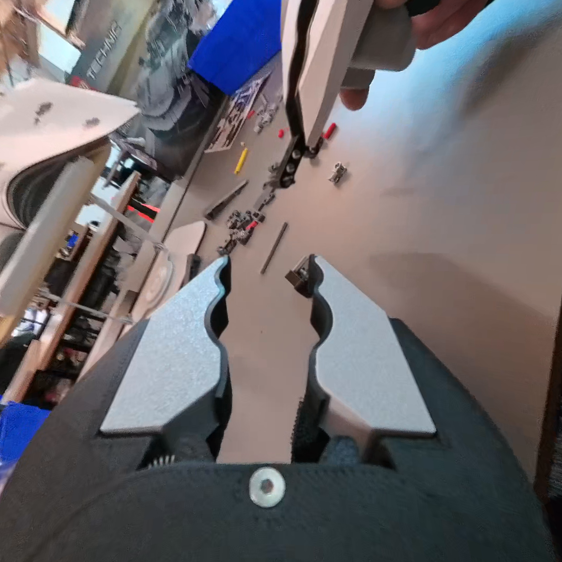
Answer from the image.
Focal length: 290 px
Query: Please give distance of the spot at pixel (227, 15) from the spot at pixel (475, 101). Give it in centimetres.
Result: Roughly 48.8 cm in a straight line.
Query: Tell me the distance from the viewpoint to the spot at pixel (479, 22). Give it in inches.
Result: Approximately 8.2 in.
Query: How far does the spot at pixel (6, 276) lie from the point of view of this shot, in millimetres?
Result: Estimated at 301 mm.
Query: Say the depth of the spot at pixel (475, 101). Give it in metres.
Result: Roughly 0.184 m.
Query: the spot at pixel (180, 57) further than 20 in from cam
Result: yes
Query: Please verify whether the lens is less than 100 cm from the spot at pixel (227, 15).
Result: yes
